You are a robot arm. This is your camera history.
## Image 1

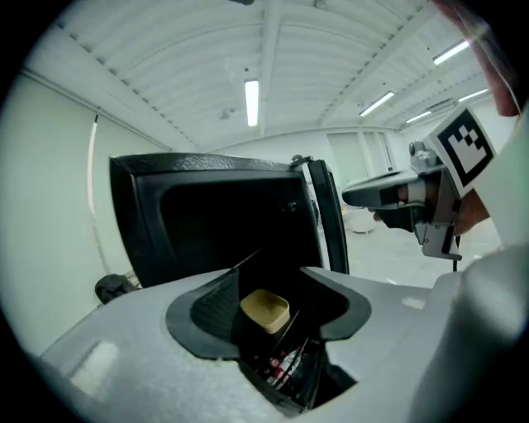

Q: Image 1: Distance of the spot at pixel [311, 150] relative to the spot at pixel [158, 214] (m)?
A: Around 4.24 m
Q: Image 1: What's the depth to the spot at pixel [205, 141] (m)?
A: Around 2.91 m
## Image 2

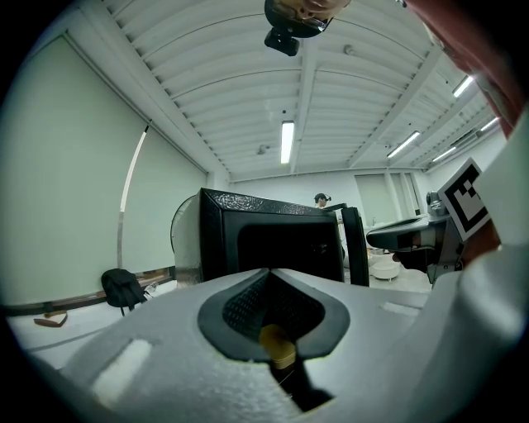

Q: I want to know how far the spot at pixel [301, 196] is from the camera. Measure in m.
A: Around 3.62 m
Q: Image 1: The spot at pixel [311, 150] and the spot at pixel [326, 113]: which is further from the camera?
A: The spot at pixel [311, 150]
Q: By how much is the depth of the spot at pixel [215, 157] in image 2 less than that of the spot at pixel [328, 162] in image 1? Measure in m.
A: 0.91 m
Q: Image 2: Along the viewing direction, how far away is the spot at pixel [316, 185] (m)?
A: Around 3.67 m
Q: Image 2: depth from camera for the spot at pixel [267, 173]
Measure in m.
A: Around 3.65 m
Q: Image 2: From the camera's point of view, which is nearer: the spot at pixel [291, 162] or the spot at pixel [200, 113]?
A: The spot at pixel [200, 113]
